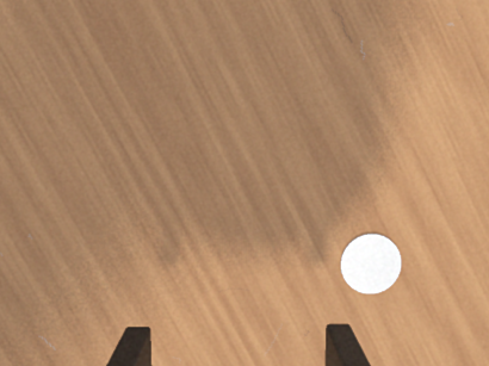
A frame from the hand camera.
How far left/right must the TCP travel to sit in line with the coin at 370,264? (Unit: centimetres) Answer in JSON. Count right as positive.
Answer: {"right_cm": 5.2}
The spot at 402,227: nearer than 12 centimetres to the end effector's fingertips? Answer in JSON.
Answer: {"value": true}
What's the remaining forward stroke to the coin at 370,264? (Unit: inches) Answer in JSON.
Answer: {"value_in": 2.3}
